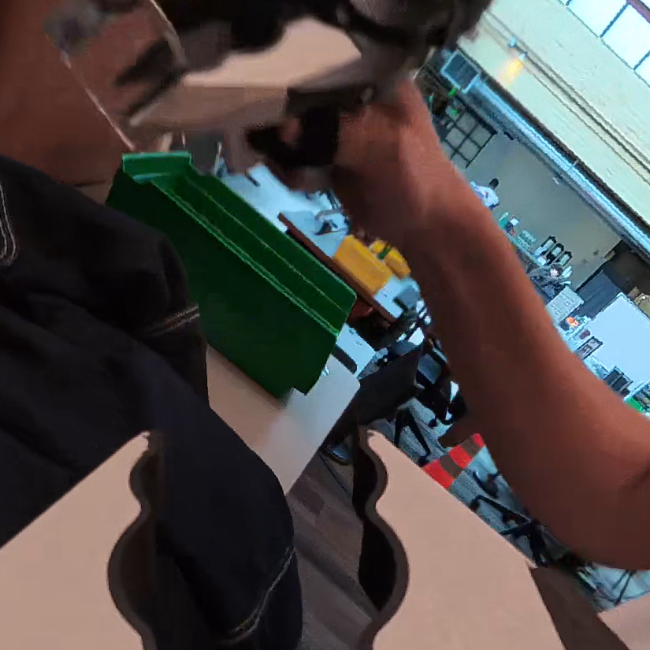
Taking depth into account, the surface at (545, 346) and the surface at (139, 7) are 29.0 cm apart.
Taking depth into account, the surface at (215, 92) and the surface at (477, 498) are 422.1 cm apart.
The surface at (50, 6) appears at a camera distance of 56.3 cm.
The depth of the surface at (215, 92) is 28.2 cm.
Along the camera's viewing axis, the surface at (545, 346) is 42.2 cm out.
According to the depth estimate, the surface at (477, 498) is 416.4 cm from the camera.
